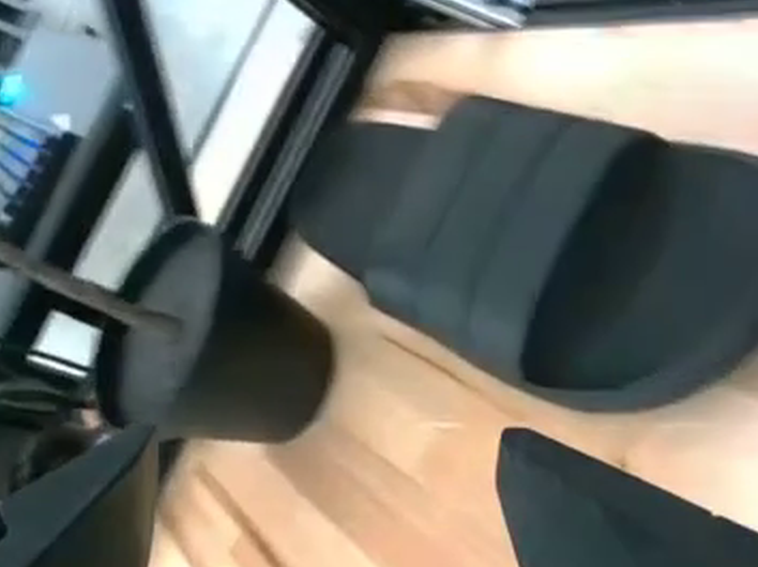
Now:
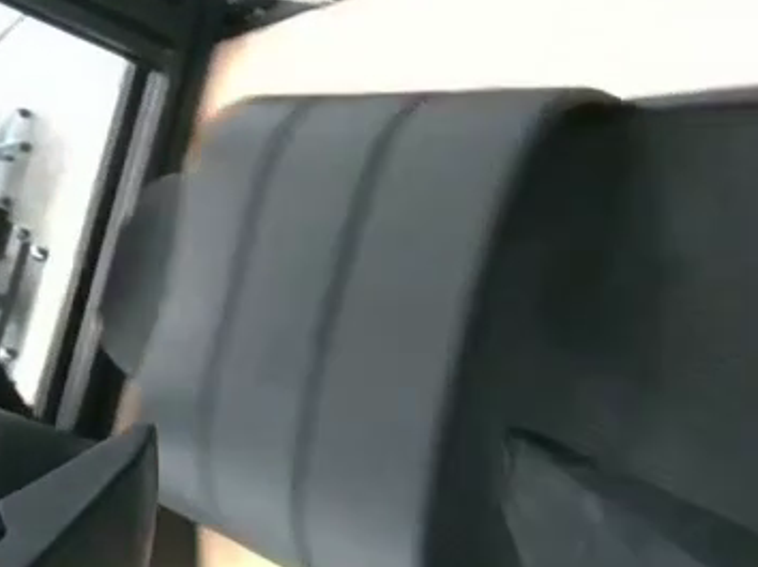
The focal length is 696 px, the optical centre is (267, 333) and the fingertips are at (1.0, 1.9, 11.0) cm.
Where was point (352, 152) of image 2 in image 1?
[529, 144]
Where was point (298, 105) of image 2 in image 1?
[504, 104]
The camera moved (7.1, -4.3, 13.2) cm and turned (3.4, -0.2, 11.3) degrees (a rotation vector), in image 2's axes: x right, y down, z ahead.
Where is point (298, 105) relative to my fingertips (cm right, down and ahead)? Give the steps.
Same point in image 1: (504, 104)
Lens distortion: small
Without the rotation = (504, 104) rotated by (-3.4, 0.2, -11.3) degrees = (458, 107)
Shift in x = 458 − 298 = 160 px
Pixels from centre = 458 − 267 = 191 px
Depth = (focal length × move right − pixels from centre × move ahead) / shift = (696 × 7.1 − 191 × 13.2) / 160 = (4941.6 − 2521.2) / 160 = 2420.4 / 160 = 15.1 cm
Right of the camera = (x − centre x) × depth / focal length = (298 − 267) × 15.1 / 696 = 0.7 cm
Down from the camera = (y − centre y) × depth / focal length = (105 − 333) × 15.1 / 696 = -4.9 cm
From the fingertips = (right, down, depth) − fingertips = (0.7, -4.9, 15.1) − (1.0, 1.9, 11.0) = (-0.3, -6.8, 4.1) cm
If I closed now, would that point be between the fingertips? no
